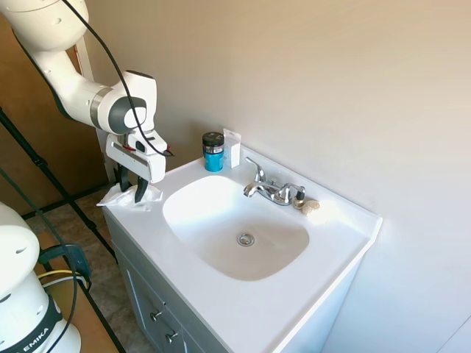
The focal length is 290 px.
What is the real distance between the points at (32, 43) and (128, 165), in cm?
37.3
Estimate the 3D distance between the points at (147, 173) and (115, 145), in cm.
13.6
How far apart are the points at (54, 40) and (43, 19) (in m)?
0.033
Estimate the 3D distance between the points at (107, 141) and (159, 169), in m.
0.189
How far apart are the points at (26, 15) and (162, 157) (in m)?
0.392
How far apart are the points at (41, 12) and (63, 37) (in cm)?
4.2
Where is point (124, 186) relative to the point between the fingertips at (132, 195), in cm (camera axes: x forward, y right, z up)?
0.3, -2.2, 2.7
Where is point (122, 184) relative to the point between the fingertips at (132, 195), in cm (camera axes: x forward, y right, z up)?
-0.6, -2.5, 3.2
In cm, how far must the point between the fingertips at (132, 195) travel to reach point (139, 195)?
5.3
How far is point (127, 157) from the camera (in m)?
0.756
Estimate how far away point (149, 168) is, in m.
0.718
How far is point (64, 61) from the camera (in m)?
0.556
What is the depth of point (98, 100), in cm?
58.2
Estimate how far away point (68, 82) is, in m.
0.588
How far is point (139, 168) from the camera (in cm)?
74.0
